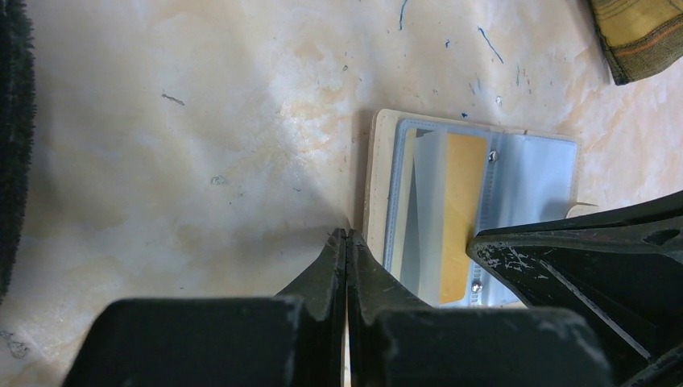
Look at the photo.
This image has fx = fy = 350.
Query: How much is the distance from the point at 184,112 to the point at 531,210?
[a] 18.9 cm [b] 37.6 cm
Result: [a]
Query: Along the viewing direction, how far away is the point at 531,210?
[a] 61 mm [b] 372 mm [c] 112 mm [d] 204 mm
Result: [d]
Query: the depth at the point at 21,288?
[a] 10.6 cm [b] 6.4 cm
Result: [a]
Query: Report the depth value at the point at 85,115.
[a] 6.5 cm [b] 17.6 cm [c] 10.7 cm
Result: [c]
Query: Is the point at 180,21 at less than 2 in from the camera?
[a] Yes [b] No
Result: [b]
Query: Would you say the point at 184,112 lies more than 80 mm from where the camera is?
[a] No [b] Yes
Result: [b]
